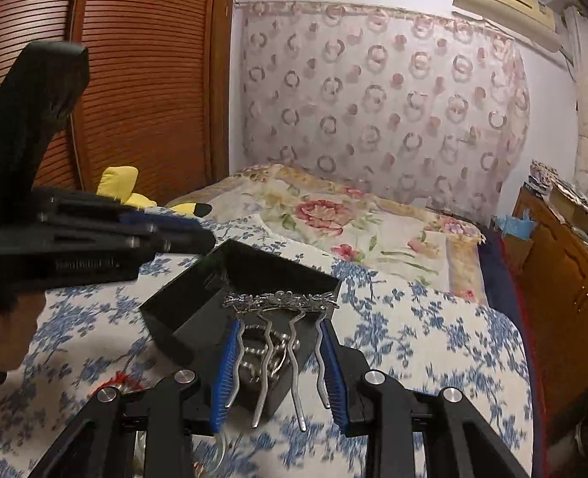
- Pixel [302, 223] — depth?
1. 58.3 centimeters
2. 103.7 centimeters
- 2
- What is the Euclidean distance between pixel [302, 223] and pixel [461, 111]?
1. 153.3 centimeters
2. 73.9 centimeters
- 1
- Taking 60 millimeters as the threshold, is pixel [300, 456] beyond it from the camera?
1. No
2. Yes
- 2
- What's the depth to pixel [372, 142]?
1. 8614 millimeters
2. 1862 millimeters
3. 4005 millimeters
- 2
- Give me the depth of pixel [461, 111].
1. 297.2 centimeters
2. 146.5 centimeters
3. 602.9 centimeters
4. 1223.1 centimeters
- 2
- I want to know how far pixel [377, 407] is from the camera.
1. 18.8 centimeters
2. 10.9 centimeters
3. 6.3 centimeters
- 3
